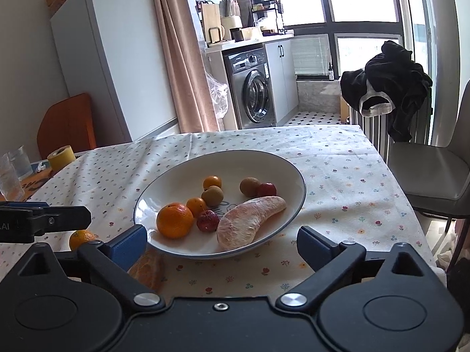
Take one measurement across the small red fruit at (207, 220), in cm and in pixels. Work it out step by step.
Real size ~ 2.7 cm
Edge pixels: (204, 232), (211, 210)
Size in the image = sqrt((211 - 204)**2 + (232 - 210)**2) = 23 px
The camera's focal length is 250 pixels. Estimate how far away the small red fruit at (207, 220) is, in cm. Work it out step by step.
Depth = focal length * real size / size in the image = 250 * 2.7 / 23 = 29.3 cm
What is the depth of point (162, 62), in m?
1.215
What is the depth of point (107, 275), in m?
0.065
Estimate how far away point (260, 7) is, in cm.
237.6
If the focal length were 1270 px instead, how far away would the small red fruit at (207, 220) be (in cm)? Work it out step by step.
Depth = focal length * real size / size in the image = 1270 * 2.7 / 23 = 149.1 cm
